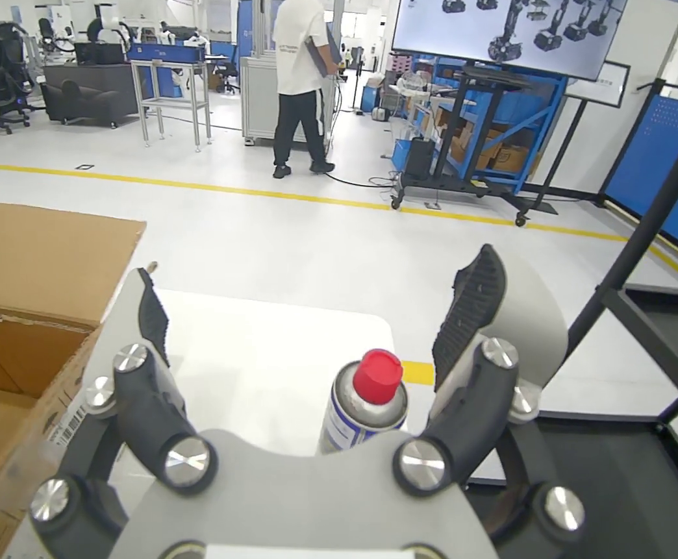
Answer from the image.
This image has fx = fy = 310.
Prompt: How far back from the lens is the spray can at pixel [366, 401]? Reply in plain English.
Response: Along the camera's viewing axis, the spray can at pixel [366, 401] is 0.25 m out.

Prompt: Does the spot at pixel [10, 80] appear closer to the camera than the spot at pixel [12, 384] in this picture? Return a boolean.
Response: False

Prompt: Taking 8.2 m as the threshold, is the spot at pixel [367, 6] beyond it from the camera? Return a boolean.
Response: False

